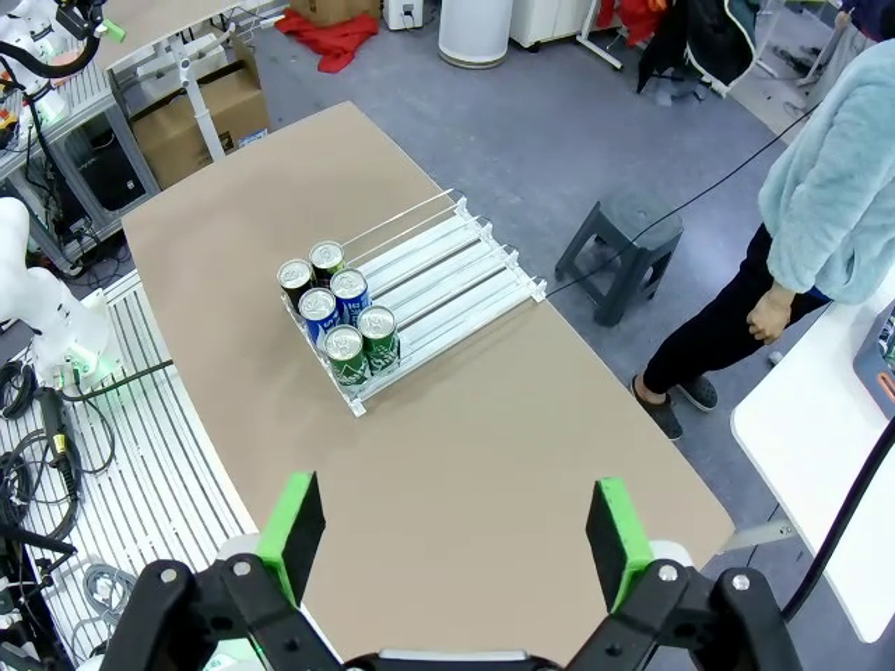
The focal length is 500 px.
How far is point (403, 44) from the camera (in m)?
2.62
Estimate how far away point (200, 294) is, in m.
0.84
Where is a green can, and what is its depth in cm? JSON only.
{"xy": [343, 345], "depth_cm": 64.8}
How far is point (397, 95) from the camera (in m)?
2.38
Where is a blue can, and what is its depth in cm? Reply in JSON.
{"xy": [350, 285], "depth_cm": 68.7}
